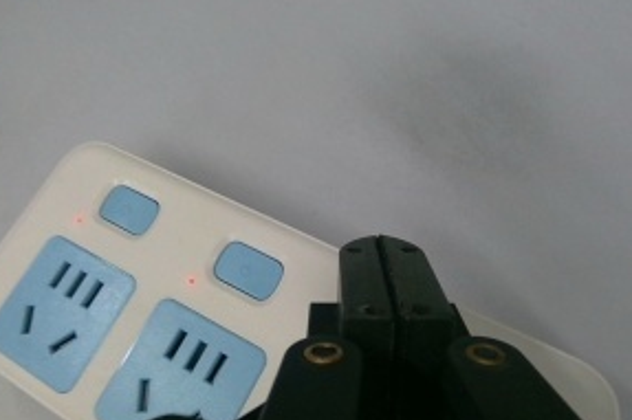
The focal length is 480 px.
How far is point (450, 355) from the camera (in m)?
0.070
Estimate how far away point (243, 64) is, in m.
0.182
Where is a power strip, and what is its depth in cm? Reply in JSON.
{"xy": [144, 289], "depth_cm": 12.5}
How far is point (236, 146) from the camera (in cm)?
17.0
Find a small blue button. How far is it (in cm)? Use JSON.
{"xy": [247, 269], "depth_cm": 12.1}
